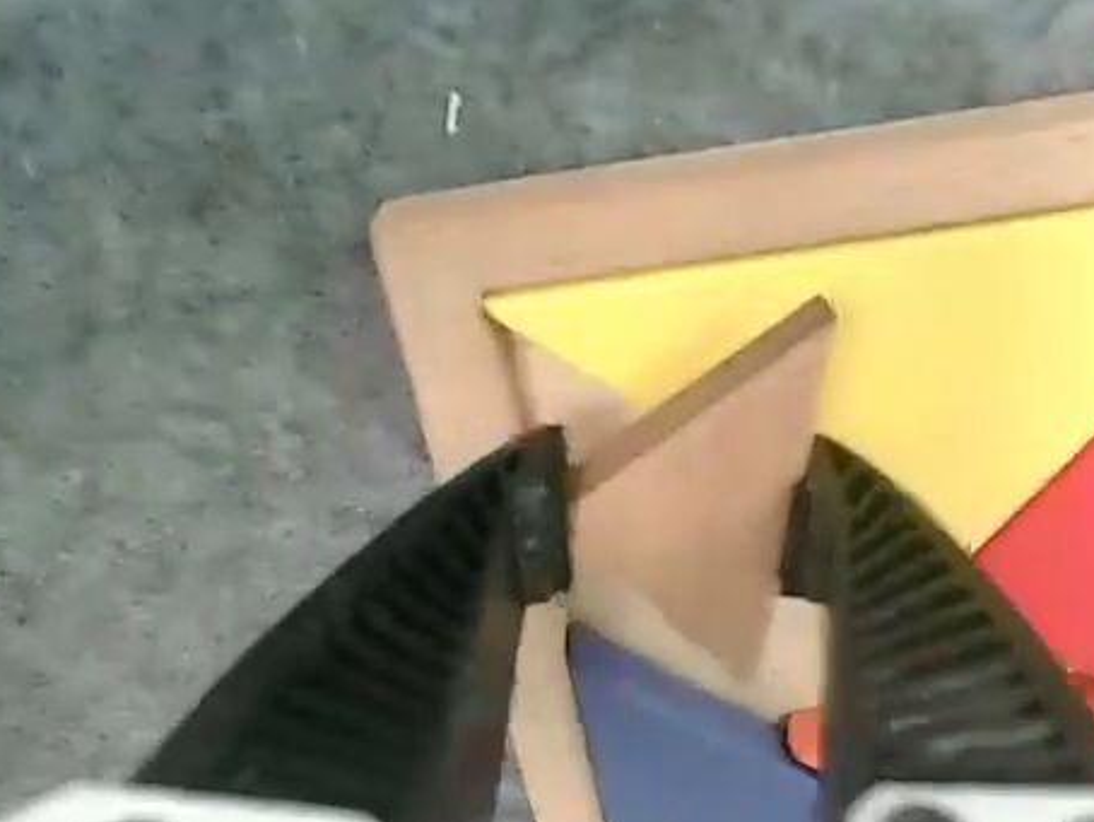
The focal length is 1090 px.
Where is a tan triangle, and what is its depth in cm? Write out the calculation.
Location: (687, 490)
Edges: (597, 448), (792, 491)
Size in the image = sqrt((792 - 597)^2 + (491 - 448)^2) = 200 px
Physical size ≈ 2.4 cm
Depth = focal length * physical size / size in the image = 1090 * 2.4 / 200 = 13.1 cm
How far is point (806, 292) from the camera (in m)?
0.13
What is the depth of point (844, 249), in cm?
12.6
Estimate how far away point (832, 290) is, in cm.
12.8
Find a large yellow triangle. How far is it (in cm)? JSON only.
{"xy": [991, 341], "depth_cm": 13.2}
